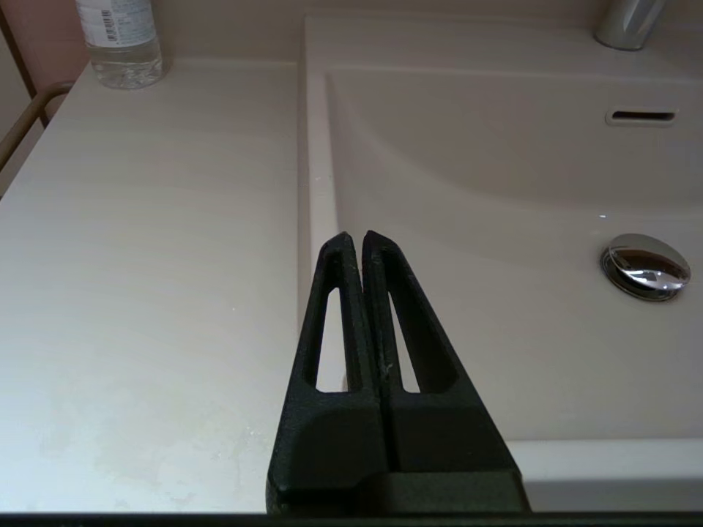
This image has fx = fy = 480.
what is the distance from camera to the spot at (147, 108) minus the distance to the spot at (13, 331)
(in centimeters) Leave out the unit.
18.0

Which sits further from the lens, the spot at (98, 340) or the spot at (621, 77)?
spot at (621, 77)

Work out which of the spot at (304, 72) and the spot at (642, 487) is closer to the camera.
spot at (642, 487)

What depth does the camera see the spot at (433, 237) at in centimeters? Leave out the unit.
44.1

